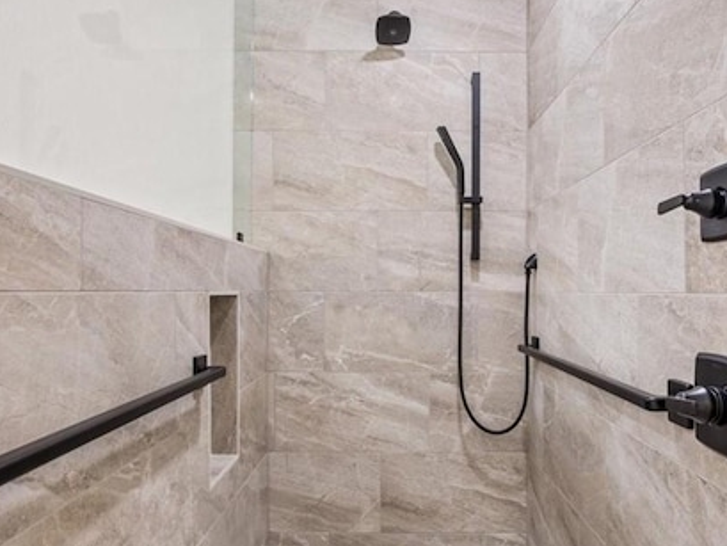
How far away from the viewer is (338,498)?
2061 mm

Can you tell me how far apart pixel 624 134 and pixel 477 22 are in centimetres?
110

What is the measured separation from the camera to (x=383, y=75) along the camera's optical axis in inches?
82.6

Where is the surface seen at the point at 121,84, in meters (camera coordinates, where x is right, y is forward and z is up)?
(-0.49, 1.24, 0.39)

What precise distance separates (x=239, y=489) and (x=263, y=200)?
0.97 meters

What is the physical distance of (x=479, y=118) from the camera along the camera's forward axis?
2.05 metres

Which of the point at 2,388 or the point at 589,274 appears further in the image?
the point at 589,274

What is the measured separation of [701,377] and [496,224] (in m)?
1.25

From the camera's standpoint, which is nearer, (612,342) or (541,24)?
(612,342)

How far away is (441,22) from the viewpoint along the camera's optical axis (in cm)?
210

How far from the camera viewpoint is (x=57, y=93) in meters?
1.03

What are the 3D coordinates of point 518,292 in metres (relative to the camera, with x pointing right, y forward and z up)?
(0.55, 2.06, -0.07)

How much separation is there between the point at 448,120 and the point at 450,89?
11 cm

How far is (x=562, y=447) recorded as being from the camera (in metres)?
1.61

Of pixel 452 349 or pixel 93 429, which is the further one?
pixel 452 349

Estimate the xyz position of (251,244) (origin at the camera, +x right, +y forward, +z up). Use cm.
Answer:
(-38, 206, 10)

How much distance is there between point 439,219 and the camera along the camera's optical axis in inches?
81.7

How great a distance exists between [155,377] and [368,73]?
4.65 ft

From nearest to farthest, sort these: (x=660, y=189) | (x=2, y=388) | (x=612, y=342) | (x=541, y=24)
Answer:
1. (x=2, y=388)
2. (x=660, y=189)
3. (x=612, y=342)
4. (x=541, y=24)

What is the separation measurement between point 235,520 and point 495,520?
938mm

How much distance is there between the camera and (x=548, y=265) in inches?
70.1

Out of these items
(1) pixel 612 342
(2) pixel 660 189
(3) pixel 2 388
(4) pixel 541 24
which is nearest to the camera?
(3) pixel 2 388

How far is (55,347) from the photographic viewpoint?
30.3 inches
